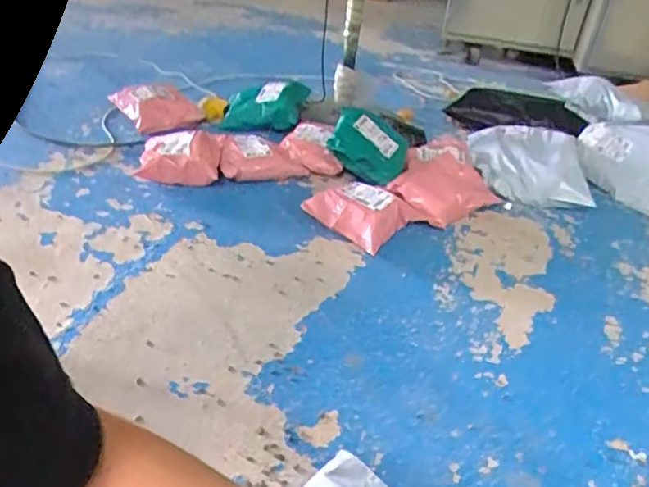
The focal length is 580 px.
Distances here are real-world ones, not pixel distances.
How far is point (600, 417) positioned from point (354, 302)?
0.48 metres

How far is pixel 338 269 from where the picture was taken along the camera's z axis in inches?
49.42

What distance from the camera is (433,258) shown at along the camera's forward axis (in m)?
1.32

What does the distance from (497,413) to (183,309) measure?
60.0cm

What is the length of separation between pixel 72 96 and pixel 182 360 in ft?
4.11

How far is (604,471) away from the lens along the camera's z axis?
897 millimetres

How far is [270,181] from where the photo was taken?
1.52 meters

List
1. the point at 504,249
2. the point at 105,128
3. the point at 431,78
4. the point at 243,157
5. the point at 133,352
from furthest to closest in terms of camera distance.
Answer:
1. the point at 431,78
2. the point at 105,128
3. the point at 243,157
4. the point at 504,249
5. the point at 133,352

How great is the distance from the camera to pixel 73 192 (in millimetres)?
1452

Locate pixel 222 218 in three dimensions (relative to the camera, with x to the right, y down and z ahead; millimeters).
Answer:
(-250, -61, 1421)

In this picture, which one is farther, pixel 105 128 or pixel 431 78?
pixel 431 78

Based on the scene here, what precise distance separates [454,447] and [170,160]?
94.8 cm

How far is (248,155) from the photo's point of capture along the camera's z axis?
1.51 m

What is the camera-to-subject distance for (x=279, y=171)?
1579 millimetres

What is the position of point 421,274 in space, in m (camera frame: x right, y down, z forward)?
(0.207, 0.066, 1.239)

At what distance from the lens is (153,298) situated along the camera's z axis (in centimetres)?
113.7

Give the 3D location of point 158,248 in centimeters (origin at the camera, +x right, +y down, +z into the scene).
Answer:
(-36.2, 1.0, 126.8)

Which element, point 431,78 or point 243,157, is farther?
point 431,78

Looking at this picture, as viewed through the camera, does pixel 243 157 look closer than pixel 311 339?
No

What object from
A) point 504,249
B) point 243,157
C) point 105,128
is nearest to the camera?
point 504,249

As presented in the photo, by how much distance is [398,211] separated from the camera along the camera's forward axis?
56.09 inches

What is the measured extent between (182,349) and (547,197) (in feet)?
3.29

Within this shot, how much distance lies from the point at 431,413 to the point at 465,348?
0.20m
